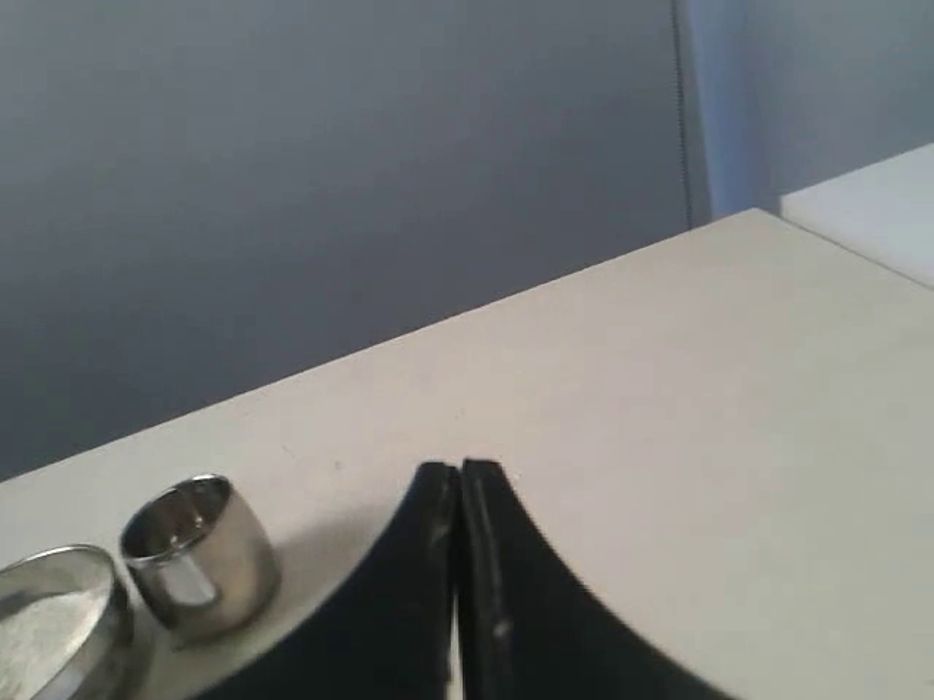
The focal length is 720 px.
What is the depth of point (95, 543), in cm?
54.4
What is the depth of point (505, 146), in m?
0.901
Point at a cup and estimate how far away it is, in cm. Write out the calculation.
Position in the image: (202, 557)
Edge pixels: (163, 495), (239, 628)
Apparent size = √((239 − 163)² + (628 − 495)²) = 153 px
Real size ≈ 9.3 cm
Depth = focal length × real size / apparent size = 720 × 9.3 / 153 = 43.8 cm
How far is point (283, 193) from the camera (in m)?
0.835
